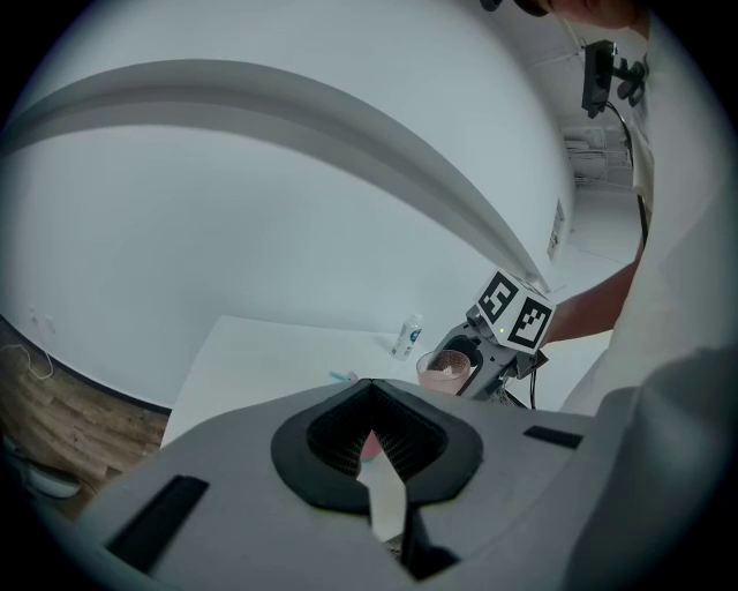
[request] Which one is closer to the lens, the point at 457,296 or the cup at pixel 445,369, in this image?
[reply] cup at pixel 445,369
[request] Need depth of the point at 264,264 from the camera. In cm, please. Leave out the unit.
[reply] 52.4
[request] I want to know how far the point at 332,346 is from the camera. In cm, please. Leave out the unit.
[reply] 55.6
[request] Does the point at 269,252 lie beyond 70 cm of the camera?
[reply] no
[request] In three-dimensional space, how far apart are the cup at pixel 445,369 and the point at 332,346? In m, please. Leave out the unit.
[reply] 0.388
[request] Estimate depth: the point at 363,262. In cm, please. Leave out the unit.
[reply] 66.5
